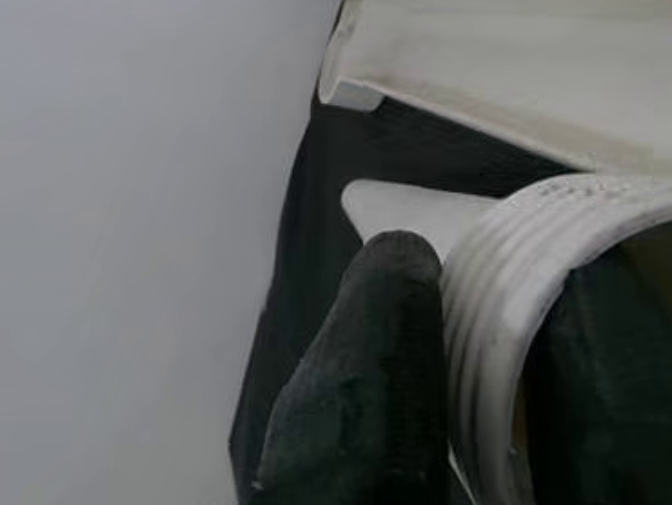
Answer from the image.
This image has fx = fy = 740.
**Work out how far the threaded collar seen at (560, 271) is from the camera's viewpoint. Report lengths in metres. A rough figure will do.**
Approx. 0.07 m.

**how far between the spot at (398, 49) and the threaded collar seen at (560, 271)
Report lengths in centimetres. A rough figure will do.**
Approx. 35 cm.

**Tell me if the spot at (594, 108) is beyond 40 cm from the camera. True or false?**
False.

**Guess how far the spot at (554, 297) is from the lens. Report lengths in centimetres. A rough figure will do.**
Approx. 7 cm.

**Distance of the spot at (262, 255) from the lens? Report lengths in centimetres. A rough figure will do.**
Approx. 73 cm.

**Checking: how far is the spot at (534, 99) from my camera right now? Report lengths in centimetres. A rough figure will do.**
Approx. 26 cm.

